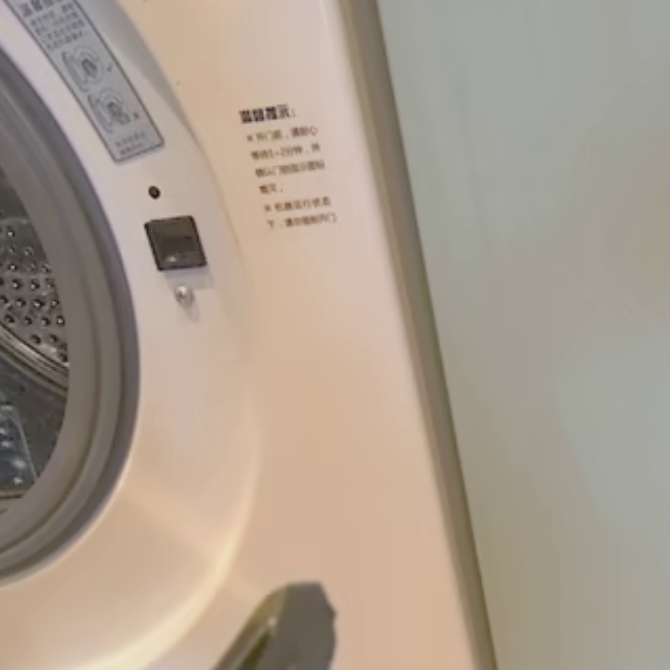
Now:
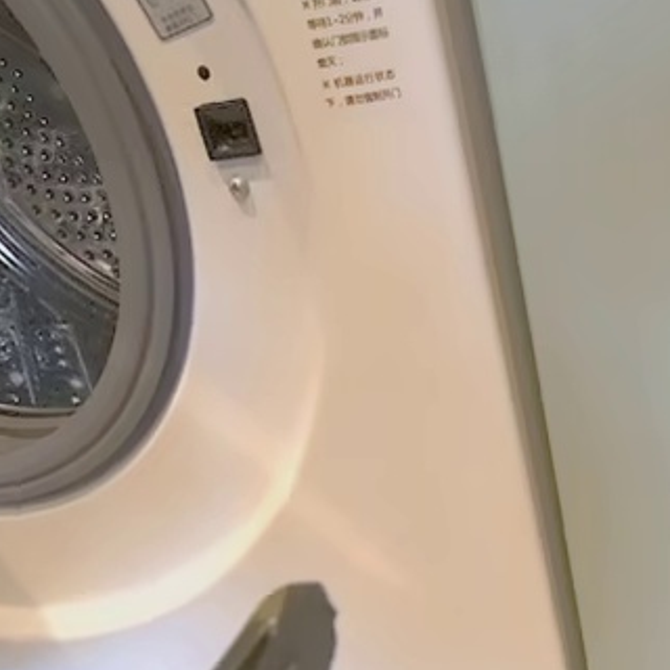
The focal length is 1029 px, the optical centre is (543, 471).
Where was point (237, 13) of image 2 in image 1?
[186, 141]
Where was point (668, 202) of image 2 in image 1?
[580, 317]
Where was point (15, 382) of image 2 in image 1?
out of view
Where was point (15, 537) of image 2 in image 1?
out of view
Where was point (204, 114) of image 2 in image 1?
[153, 228]
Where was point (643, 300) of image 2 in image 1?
[559, 404]
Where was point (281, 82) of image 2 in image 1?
[225, 204]
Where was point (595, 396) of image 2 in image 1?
[516, 490]
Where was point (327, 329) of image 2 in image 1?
[265, 426]
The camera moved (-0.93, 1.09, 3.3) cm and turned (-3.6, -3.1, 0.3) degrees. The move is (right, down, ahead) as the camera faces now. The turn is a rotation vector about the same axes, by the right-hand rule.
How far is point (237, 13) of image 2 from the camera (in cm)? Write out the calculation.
In image 1: (186, 141)
Lens distortion: small
With the camera's turn undone = (186, 141) rotated by (3.6, 3.1, -0.3) degrees = (238, 76)
Parallax in y = 76 - 13 = 63 px
Pixels from centre = 76 - 471 = -395 px
Depth = (focal length * move down - pixels from centre * move ahead) / parallax = (1029 * 1.09 - (-395) * 3.3) / 63 = (1121.61 - (-1303.5)) / 63 = 2425.11 / 63 = 38.5 cm
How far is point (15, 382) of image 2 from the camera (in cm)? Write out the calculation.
In image 1: out of view, so can't triangulate
Depth by eye ~ 55.7 cm
